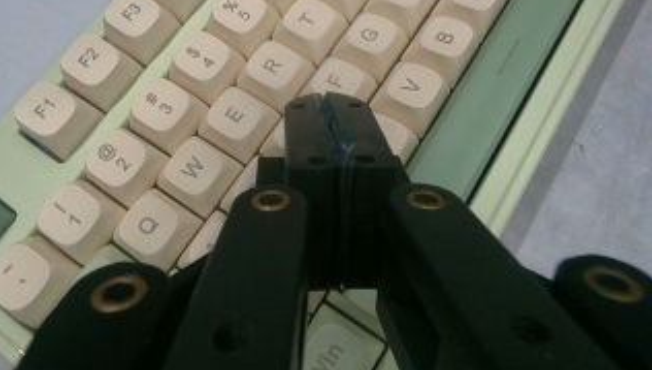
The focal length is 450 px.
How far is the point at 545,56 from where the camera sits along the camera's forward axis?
0.133 metres

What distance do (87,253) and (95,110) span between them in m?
0.042

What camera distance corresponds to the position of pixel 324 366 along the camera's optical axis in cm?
10.3

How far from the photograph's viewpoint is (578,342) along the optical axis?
5.3 cm

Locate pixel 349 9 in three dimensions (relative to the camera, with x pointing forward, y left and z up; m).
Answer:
(0.136, -0.007, 0.054)

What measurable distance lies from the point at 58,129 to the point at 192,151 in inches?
1.53

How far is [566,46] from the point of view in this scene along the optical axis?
0.135 metres

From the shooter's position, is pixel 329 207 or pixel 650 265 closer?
pixel 329 207

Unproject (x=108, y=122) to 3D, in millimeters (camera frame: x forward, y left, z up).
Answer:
(127, 64, 18)

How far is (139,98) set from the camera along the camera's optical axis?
12.2 cm

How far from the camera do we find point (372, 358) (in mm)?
107

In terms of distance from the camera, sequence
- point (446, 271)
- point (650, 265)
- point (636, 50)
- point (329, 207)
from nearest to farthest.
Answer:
point (446, 271)
point (329, 207)
point (650, 265)
point (636, 50)

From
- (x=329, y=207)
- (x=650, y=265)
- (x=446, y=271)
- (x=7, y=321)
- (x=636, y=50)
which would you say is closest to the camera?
(x=446, y=271)

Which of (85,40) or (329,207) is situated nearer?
(329,207)

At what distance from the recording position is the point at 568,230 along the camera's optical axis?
0.138 m

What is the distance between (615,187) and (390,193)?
9.8 centimetres

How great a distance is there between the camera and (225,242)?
0.220 feet

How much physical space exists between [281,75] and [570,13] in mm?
90

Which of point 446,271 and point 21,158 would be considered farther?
point 21,158

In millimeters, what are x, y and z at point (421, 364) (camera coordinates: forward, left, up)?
(73, -15, -28)

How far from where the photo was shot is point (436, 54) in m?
0.127

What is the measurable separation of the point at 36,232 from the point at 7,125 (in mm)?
38

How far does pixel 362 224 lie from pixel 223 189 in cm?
4.8
